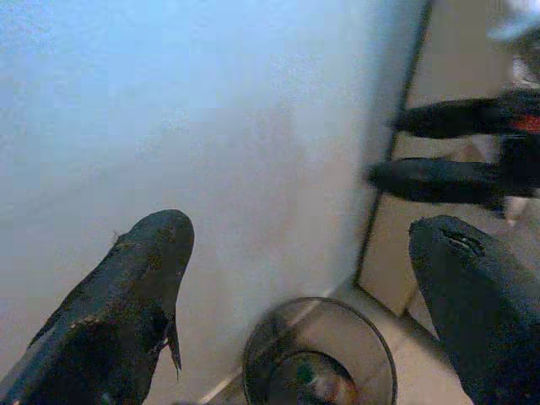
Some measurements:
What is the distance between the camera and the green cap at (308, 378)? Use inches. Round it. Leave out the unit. 28
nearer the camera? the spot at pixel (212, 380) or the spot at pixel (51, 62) spot at pixel (51, 62)
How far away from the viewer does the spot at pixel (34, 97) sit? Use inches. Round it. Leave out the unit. 8
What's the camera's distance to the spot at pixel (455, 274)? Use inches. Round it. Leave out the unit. 3
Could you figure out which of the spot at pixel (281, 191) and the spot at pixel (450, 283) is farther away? spot at pixel (281, 191)
